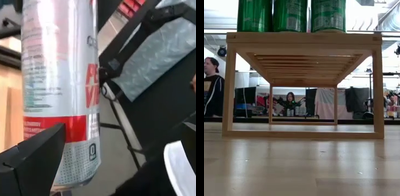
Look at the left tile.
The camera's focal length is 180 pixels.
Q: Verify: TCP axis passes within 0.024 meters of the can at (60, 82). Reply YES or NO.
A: NO
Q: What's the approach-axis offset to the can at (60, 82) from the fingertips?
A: about 0.024 meters
